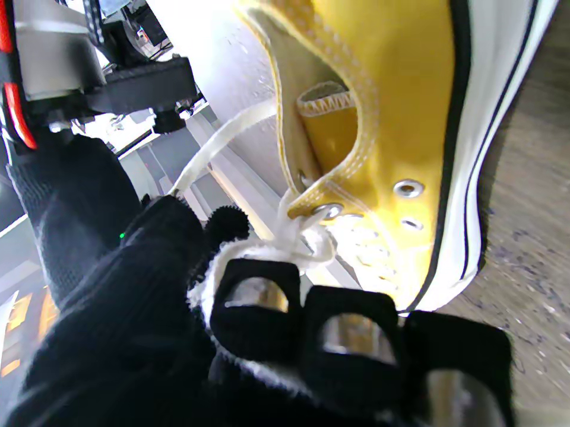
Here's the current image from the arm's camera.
Depth-wise, of the point at (524, 372) and the point at (433, 176), the nearer is the point at (433, 176).
Of the point at (378, 207) and the point at (545, 297), the one nearer the lens is the point at (378, 207).
The image puts the point at (455, 247) at a depth of 0.141 metres.
The z-distance from the camera to the point at (474, 249) is 0.154 metres.
The range from the camera to the point at (207, 198) is 0.771 metres.
